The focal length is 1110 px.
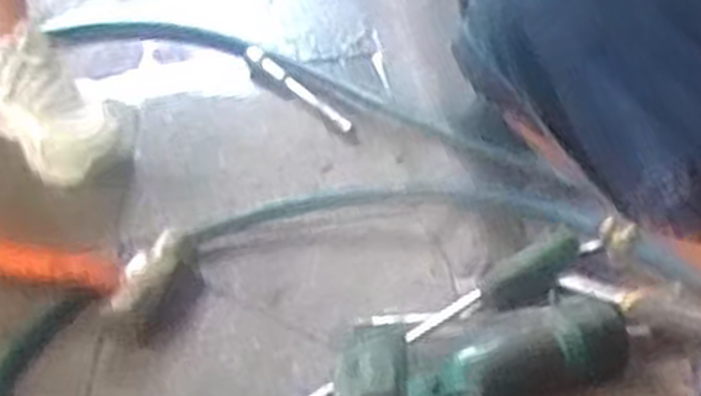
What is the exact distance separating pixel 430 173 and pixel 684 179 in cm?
61.3

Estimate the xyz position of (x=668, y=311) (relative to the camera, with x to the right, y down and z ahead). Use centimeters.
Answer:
(21.5, 7.7, 75.4)

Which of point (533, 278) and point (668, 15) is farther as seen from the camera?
point (533, 278)

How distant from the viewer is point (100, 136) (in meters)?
1.07

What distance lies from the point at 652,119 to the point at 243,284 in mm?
578

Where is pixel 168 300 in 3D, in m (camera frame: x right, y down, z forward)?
(-0.147, 0.082, 0.899)

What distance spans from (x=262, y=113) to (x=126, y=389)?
405 mm

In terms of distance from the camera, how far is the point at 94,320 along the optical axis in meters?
0.88

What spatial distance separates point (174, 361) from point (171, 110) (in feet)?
1.24

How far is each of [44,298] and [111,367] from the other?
10.6 centimetres

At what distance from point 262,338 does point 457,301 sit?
0.15 meters

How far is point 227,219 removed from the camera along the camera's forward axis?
1.00m

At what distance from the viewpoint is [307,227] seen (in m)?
0.99

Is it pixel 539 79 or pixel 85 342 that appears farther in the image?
pixel 85 342

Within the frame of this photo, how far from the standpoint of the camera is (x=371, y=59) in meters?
1.22

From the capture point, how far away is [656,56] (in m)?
0.40

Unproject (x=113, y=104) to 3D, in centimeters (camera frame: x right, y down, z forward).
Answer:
(-24.9, -9.8, 115.8)

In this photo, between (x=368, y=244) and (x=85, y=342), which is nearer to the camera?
(x=85, y=342)

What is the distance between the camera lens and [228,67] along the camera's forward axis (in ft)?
3.99

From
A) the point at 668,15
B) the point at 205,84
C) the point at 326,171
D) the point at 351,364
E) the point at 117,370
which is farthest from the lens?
the point at 205,84

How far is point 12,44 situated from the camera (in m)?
1.07

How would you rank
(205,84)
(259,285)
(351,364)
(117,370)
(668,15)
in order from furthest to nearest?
(205,84) > (259,285) > (117,370) > (351,364) > (668,15)

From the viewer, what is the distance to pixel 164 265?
90.8 cm
